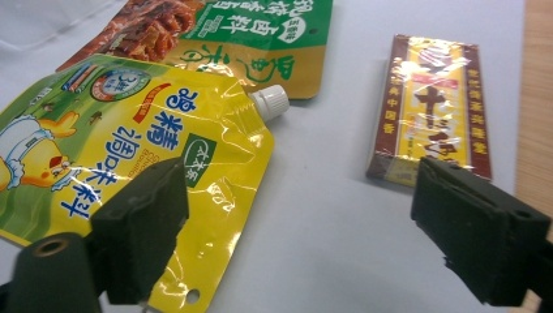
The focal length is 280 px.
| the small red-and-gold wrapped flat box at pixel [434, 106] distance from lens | 17.1 cm |
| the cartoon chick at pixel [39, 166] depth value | 17.0 cm |
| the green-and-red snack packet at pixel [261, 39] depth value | 25.0 cm |
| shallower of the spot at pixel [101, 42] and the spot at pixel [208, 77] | the spot at pixel [208, 77] |
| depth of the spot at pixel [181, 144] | 17.6 cm |
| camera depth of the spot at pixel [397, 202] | 16.4 cm |
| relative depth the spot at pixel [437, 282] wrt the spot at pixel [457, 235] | 6.3 cm |
